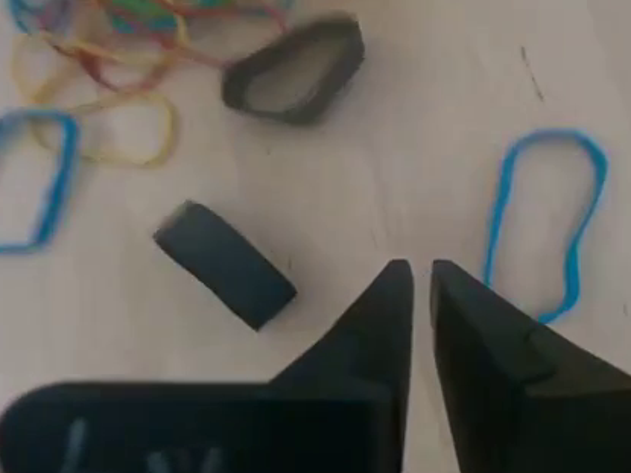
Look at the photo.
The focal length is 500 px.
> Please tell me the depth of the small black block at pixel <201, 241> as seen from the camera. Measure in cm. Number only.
16.9
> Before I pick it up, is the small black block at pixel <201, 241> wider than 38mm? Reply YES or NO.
NO
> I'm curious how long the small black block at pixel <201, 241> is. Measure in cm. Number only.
5.0
